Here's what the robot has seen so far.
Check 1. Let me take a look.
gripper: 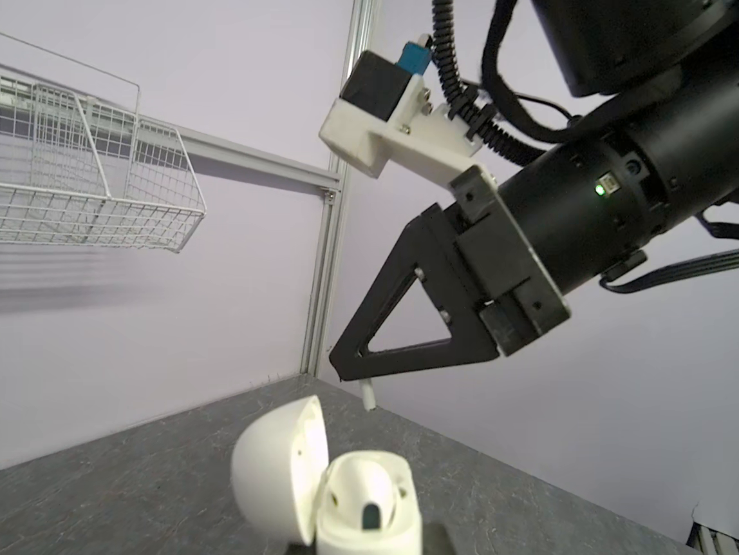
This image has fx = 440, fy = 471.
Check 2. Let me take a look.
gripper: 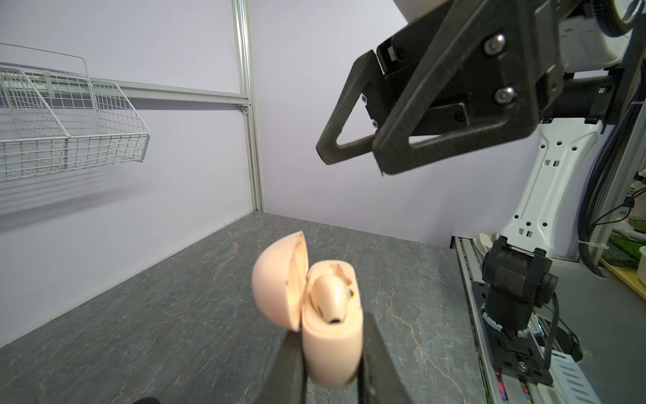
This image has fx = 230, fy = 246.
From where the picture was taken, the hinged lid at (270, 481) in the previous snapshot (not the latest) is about 3.2 inches away.
